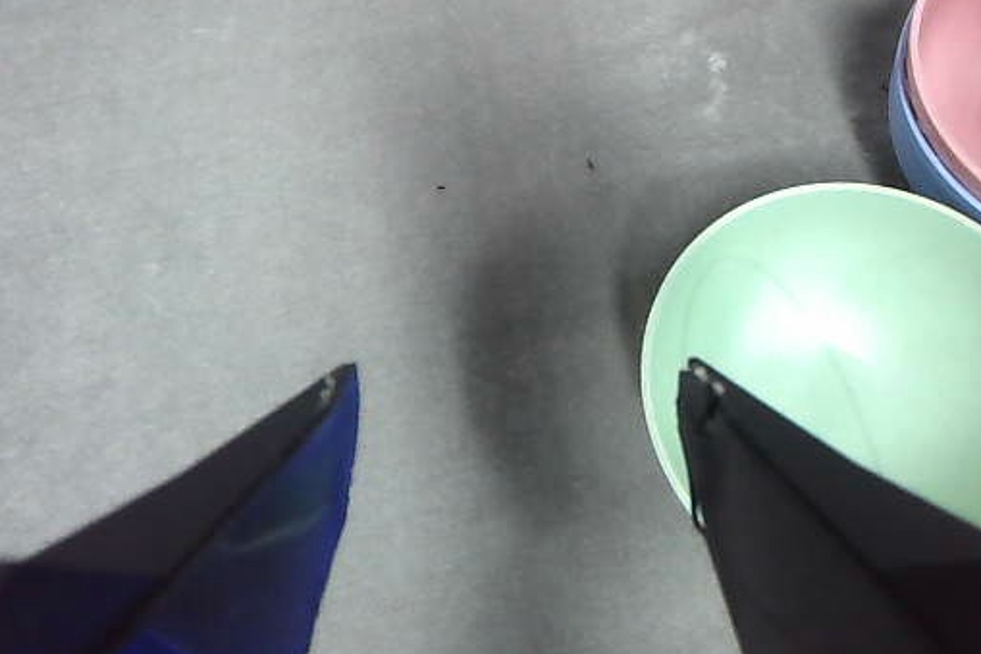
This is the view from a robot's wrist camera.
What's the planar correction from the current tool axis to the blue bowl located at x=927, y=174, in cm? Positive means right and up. 16.2, -3.6
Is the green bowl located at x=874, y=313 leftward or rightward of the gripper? right
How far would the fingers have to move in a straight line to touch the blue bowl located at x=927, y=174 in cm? 27.4
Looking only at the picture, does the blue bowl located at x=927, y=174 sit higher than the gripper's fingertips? yes
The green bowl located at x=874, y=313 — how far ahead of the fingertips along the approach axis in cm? 20.8
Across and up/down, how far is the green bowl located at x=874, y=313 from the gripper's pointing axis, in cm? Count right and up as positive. 14.4, -9.3
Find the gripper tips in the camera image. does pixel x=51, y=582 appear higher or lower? lower
